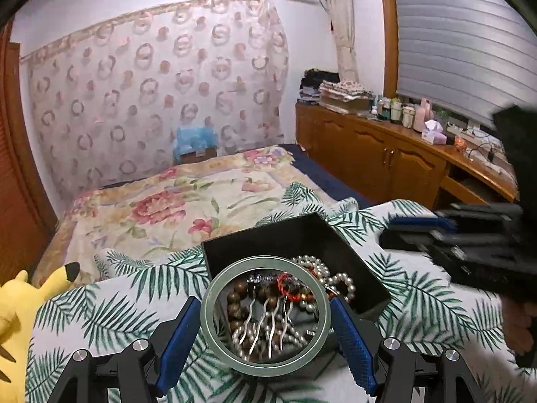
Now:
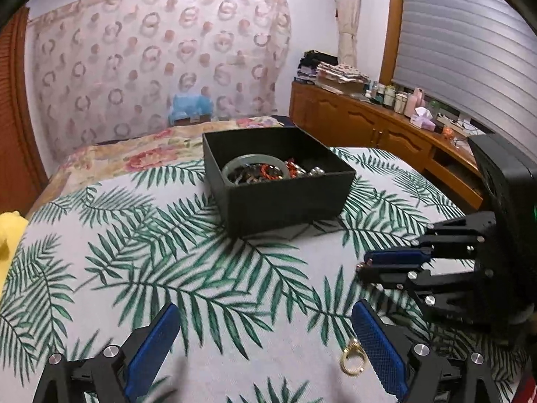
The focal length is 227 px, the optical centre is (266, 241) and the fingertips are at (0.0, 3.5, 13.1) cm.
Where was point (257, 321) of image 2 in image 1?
out of view
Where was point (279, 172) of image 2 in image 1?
[300, 287]
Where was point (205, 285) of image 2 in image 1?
out of view
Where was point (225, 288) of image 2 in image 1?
out of view
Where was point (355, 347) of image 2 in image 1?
out of view
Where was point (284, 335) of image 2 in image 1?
out of view
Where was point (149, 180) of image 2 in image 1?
[149, 289]
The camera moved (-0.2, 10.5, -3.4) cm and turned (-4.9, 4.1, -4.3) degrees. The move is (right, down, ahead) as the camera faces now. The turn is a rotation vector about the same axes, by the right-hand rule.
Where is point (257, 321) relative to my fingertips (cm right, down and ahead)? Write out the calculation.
Match in image 1: out of view, so can't triangulate
Depth by eye ≈ 15.3 cm
Right of the camera ≈ -0.6 cm
Down from the camera ≈ 5.6 cm
From the fingertips = (right, down, depth) − fingertips = (-0.6, 5.6, 15.3) − (0.0, 3.5, 13.1) = (-0.6, 2.1, 2.2) cm
Between the fingers? no
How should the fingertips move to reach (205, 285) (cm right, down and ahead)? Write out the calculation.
Match in image 1: out of view, so can't triangulate
Depth by eye ≈ 16.9 cm
Right of the camera ≈ -4.8 cm
Down from the camera ≈ 3.4 cm
From the fingertips = (right, down, depth) − fingertips = (-4.8, 3.4, 16.9) − (0.0, 3.5, 13.1) = (-4.8, -0.1, 3.8) cm
Between the fingers? no
